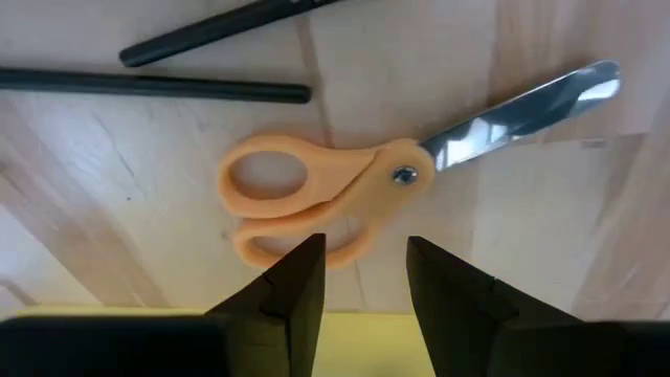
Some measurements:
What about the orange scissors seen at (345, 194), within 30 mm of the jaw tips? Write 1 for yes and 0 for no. 1
